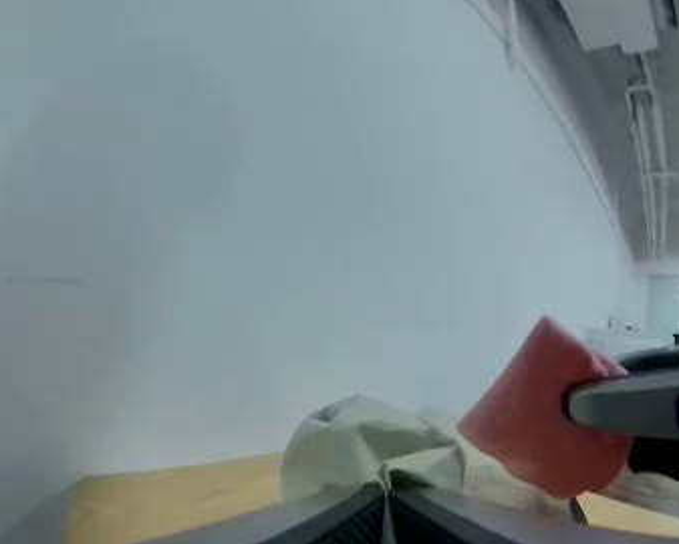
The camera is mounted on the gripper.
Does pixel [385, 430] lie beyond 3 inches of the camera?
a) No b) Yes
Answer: b)
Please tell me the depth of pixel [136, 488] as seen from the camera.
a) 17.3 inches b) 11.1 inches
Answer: b)
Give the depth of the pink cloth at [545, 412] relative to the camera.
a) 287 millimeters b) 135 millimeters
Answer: b)
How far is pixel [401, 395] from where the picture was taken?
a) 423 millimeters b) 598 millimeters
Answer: b)
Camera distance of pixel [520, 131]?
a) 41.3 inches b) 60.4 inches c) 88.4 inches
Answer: a)
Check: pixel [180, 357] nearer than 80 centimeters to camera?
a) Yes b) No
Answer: a)
